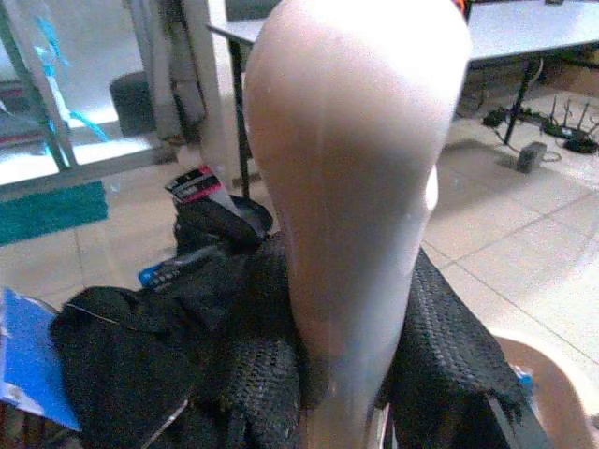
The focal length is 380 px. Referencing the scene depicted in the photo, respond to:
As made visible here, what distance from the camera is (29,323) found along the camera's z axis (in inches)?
26.33

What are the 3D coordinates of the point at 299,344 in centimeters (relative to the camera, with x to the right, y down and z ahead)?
(0.0, 2.0, 6.3)

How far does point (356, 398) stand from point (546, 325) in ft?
3.660

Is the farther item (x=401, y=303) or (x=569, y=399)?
(x=569, y=399)

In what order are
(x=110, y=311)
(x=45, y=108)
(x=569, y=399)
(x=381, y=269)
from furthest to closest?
(x=45, y=108)
(x=110, y=311)
(x=569, y=399)
(x=381, y=269)

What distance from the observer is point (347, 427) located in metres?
0.071

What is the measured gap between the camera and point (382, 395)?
6.7 cm

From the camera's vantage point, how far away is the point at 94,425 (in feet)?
1.737

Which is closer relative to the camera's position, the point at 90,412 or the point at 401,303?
the point at 401,303

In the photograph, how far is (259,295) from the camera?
0.064m

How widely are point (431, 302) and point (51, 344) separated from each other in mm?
767

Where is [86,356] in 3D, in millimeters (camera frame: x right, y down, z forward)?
(-325, 198, 572)

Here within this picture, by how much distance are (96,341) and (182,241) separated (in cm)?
39.0

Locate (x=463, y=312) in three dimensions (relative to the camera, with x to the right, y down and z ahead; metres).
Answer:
(0.027, 0.015, 0.064)

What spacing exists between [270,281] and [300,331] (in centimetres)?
1.0

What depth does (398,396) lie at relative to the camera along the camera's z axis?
64 mm

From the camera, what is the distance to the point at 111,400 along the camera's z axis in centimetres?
54.5

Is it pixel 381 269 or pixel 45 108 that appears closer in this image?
pixel 381 269

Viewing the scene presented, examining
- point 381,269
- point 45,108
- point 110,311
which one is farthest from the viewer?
point 45,108

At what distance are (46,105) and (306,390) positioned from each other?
5.818 ft

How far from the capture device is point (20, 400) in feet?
1.553

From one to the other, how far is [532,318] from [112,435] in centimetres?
98.2

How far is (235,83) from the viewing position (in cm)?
106.3
